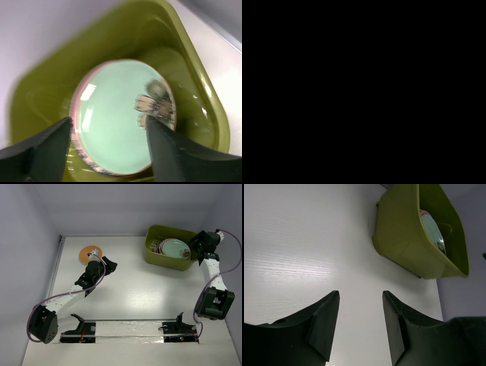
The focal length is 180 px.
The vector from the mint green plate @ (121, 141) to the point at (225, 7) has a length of 29.4 cm.
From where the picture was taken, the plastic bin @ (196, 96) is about 32.0 cm away.
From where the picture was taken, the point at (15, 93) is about 38.4 cm away.
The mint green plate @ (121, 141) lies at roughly 30.7 cm from the camera.
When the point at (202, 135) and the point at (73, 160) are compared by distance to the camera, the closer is the point at (202, 135).
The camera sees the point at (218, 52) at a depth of 35.2 cm.
